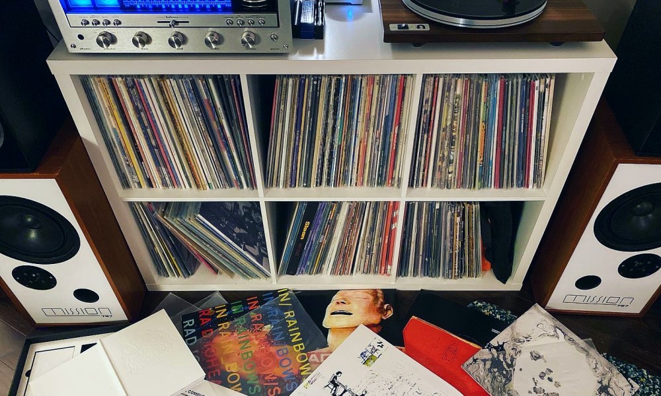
(1) I'm curious how wide the album cover with face at (353, 315) is.
Options: 26 centimeters | 14 centimeters | 48 centimeters | 90 centimeters
Solution: 26 centimeters
(2) How long is the row of vinyl records at (326, 130)?
Options: 25 centimeters | 12 centimeters | 112 centimeters | 53 centimeters
Solution: 112 centimeters
(3) Longest side of the horizontal shelf at (329, 283) — how long?
Options: 108 centimeters | 28 centimeters | 55 centimeters
Solution: 108 centimeters
